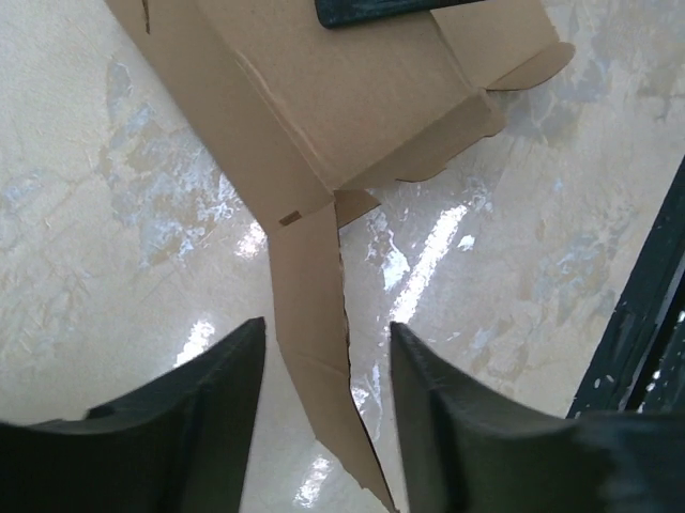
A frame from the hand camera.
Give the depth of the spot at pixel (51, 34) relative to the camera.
22.9 centimetres
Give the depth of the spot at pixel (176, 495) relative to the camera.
6.8 centimetres
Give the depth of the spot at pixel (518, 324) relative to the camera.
25.7 centimetres
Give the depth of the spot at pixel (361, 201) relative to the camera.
24.4 centimetres
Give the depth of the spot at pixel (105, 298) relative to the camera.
22.8 centimetres
